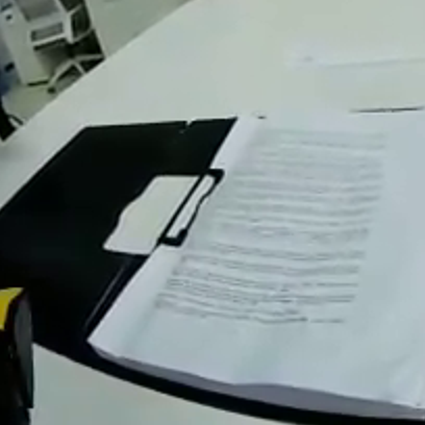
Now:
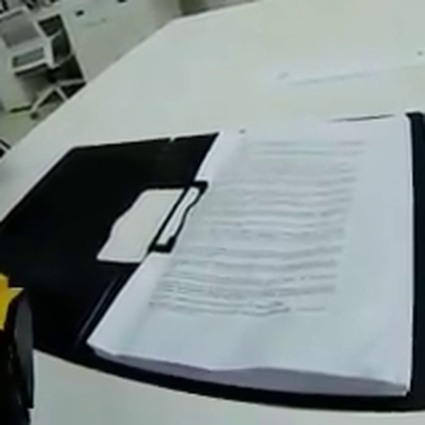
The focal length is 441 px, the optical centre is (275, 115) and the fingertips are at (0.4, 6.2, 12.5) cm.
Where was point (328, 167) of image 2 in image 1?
[351, 161]
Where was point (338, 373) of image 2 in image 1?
[355, 393]
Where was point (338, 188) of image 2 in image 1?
[361, 185]
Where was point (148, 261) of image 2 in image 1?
[157, 254]
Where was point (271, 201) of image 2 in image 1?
[290, 195]
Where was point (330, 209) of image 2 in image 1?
[352, 207]
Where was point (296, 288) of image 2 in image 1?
[313, 295]
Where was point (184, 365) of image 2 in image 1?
[189, 373]
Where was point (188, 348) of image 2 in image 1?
[195, 355]
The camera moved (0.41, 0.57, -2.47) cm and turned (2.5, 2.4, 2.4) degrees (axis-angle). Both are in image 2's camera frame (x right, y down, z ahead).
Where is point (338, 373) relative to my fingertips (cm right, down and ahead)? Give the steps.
Same point in image 1: (355, 393)
Lens distortion: too large to triangulate
Depth ≈ 20.3 cm
Right of the camera ≈ 3.3 cm
Down from the camera ≈ 13.7 cm
Offset = (right, down, depth) - fingertips = (3.3, 13.7, 20.3) - (0.4, 6.2, 12.5) = (2.9, 7.5, 7.8) cm
Between the fingers? no
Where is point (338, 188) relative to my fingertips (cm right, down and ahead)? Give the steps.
Same point in image 1: (361, 185)
Lens distortion: small
Corrected for the turn = (361, 185) rotated by (-2.5, -2.4, -2.4) degrees = (346, 201)
Parallax in y = 201 - 188 = 13 px
Pixels from centre = 201 - 115 = 86 px
Depth = (focal length · move down - pixels from centre · move ahead) / parallax = (441 · 0.57 - 86 · (-2.47)) / 13 = (251.37 - (-212.42)) / 13 = 463.79 / 13 = 35.7 cm
Right of the camera ≈ 5.2 cm
Down from the camera ≈ 6.0 cm
Offset = (right, down, depth) - fingertips = (5.2, 6.0, 35.7) - (0.4, 6.2, 12.5) = (4.8, -0.2, 23.2) cm
Between the fingers? no
